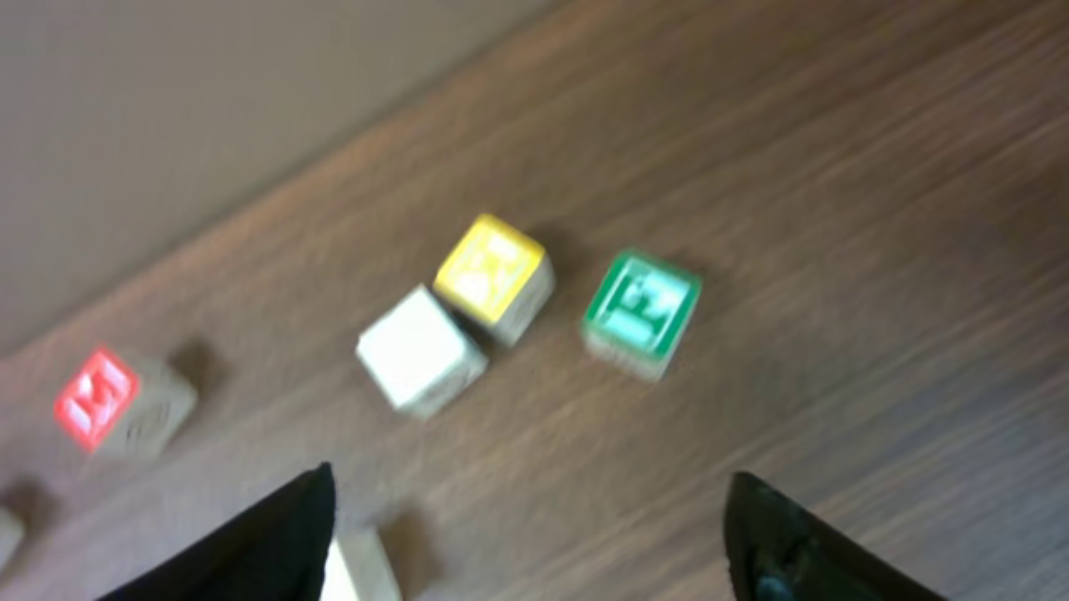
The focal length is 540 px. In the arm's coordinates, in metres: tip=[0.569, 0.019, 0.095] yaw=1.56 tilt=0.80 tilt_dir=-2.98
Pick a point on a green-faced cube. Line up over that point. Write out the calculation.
Green-faced cube: pixel (643, 303)
Going straight down, the gripper lands at: (580, 499)
Error right in the picture: about 0.025 m
Error up in the picture: about 0.060 m
Picture right, in the arm's axes = (cos(yaw), sin(yaw)) = (cos(1.56), sin(1.56)) = (0.011, 1.000)
Picture up, in the arm's axes = (-sin(yaw), cos(yaw)) = (-1.000, 0.011)
Move = error right * picture right + error up * picture up = 0.025 * (0.011, 1.000) + 0.060 * (-1.000, 0.011) = (-0.060, 0.026) m
Target = tip + move = (0.569, 0.019) + (-0.060, 0.026) = (0.509, 0.045) m
Length of the move = sqrt((-0.060)^2 + 0.026^2) = 0.065 m
Lined up to begin with (within 0.02 m)? 0.065 >= 0.02, so no
